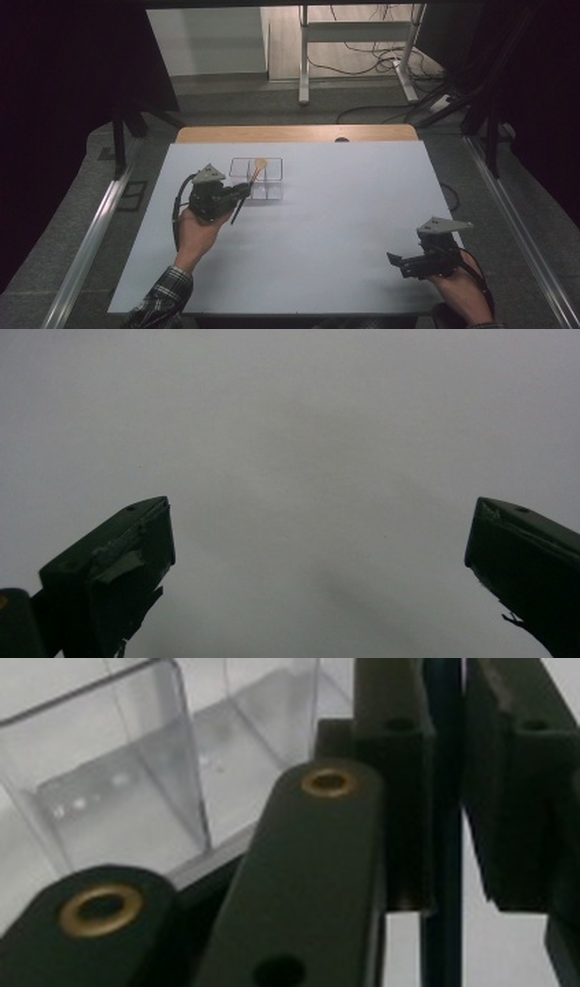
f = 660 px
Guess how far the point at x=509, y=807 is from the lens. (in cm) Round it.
Measured from the camera, the point at x=509, y=807 is 8 centimetres away.
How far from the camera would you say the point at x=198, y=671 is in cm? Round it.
The camera sees the point at x=198, y=671 at a depth of 16 centimetres.
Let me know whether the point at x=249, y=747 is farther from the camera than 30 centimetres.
No
